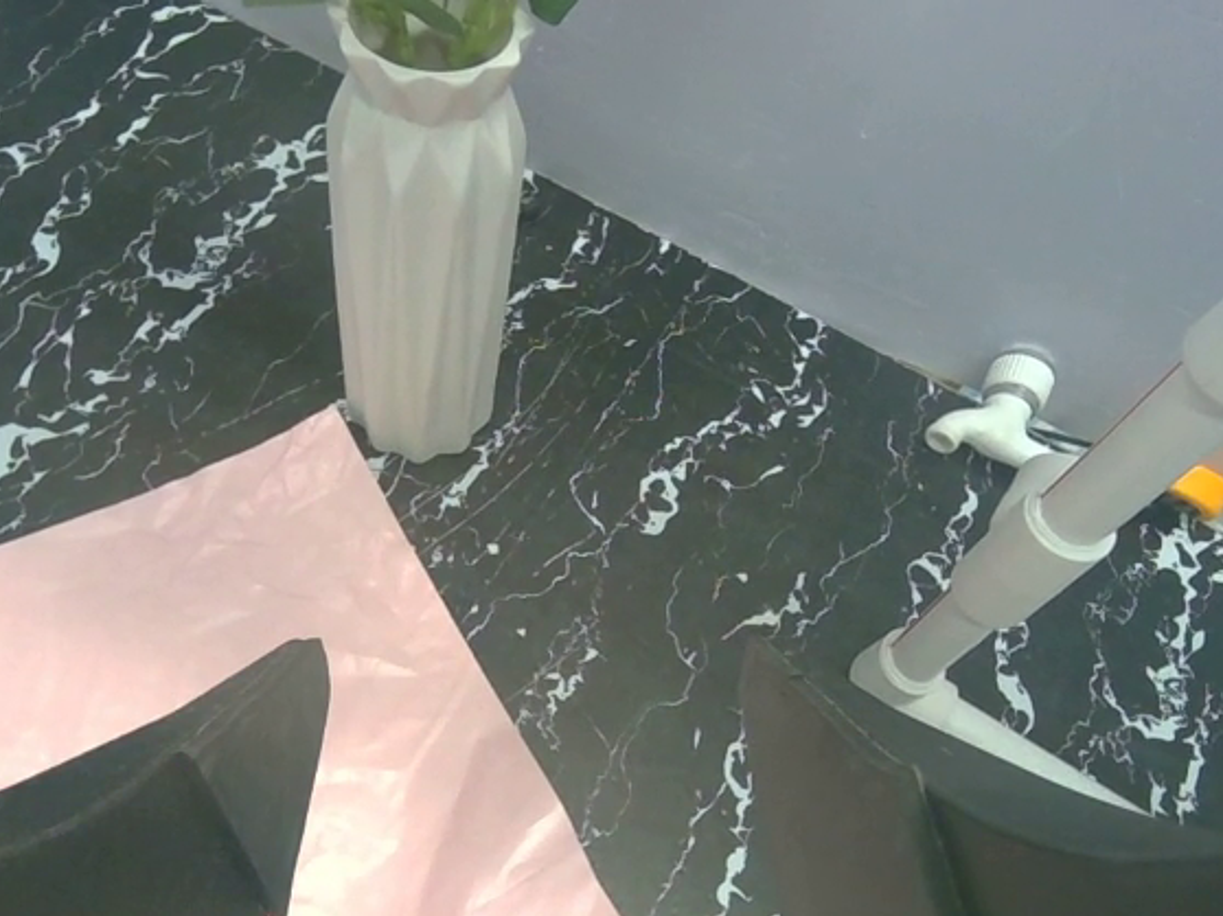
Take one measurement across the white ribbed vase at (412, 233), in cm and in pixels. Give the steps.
Physical span ≈ 7.5 cm
Edge pixels: (333, 229), (514, 239)
Span in pixels = √((514 - 333)² + (239 - 229)²) = 181 px
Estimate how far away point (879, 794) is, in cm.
8.9
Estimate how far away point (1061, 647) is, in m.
0.526
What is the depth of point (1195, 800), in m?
0.495
